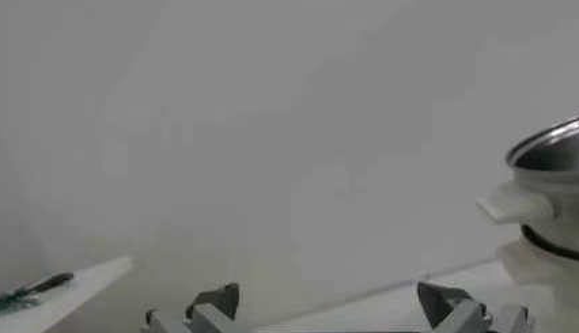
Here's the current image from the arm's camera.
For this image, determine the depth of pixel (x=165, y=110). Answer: ~30.1 in
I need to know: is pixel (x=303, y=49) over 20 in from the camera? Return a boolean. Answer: true
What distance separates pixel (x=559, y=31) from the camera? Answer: ~26.3 in
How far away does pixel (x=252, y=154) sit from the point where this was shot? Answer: ~29.7 in
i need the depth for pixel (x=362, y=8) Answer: ~27.6 in
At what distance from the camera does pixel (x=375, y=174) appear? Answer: ~28.9 in
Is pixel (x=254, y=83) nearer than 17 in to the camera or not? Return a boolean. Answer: false
